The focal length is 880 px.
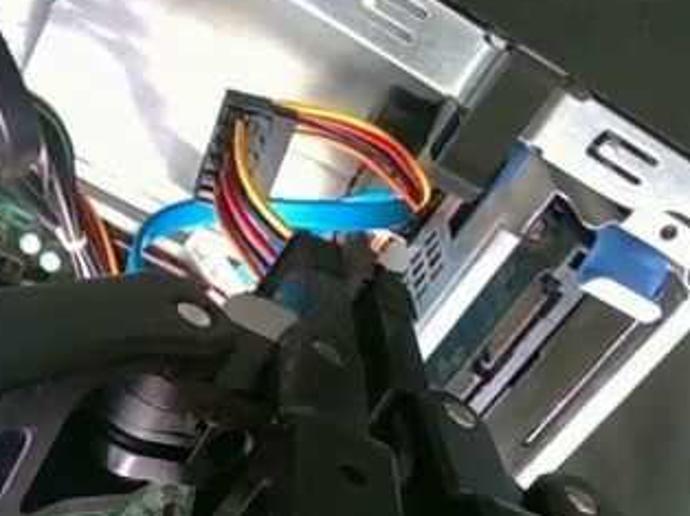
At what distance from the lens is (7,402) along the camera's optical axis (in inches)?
3.25

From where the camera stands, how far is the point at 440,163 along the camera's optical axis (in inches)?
6.03

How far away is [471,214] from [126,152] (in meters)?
0.166

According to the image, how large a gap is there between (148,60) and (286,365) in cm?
22.9

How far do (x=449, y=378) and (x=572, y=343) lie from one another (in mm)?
27

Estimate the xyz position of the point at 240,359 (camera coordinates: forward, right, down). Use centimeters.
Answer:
(11.7, -1.4, 1.4)

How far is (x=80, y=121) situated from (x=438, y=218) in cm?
16.0

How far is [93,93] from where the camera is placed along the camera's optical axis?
1.054 ft

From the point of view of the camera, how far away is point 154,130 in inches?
12.88

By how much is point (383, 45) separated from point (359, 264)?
3.7 cm

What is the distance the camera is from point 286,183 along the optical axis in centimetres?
32.9

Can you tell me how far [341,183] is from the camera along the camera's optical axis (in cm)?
32.5

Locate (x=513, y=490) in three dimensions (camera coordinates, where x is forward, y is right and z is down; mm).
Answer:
(118, 23, 32)

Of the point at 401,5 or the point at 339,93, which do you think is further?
the point at 339,93

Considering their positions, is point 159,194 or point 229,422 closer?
point 229,422

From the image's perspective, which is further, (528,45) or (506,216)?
(506,216)

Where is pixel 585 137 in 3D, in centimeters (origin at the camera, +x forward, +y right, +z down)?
(15.2, 4.0, -2.0)

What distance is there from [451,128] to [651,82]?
1.33 inches

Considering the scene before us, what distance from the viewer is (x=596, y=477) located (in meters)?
0.285

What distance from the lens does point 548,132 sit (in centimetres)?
15.2

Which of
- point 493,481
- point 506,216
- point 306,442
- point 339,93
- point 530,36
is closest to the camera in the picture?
point 306,442

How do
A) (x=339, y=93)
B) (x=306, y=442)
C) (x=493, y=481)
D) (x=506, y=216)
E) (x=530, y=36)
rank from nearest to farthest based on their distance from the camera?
(x=306, y=442) < (x=493, y=481) < (x=530, y=36) < (x=506, y=216) < (x=339, y=93)

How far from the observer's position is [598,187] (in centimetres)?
15.7
